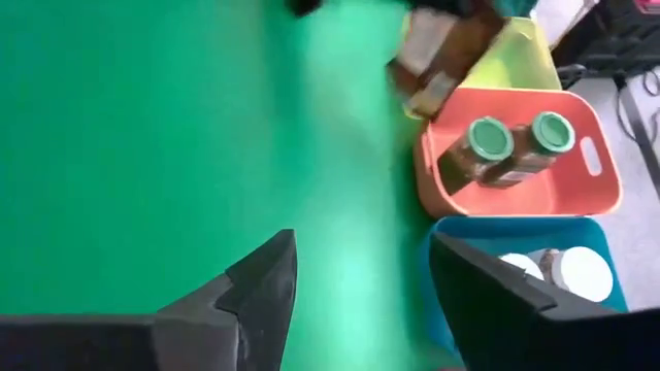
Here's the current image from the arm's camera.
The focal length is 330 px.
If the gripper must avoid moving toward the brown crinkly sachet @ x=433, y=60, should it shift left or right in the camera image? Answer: left
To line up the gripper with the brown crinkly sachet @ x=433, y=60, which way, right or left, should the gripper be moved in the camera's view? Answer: right
